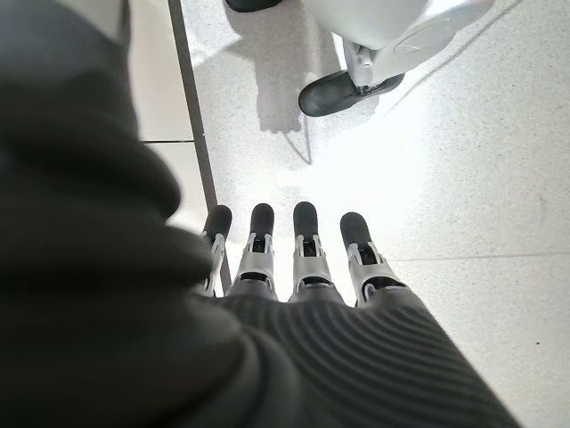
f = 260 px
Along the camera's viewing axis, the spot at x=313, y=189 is 50.4 centimetres out.
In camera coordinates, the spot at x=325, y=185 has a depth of 50.1 centimetres.
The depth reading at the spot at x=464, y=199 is 46.9 centimetres.
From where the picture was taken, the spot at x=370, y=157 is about 48.2 centimetres away.
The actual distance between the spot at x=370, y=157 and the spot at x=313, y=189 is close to 11.4 centimetres.
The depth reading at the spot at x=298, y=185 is 50.4 centimetres.
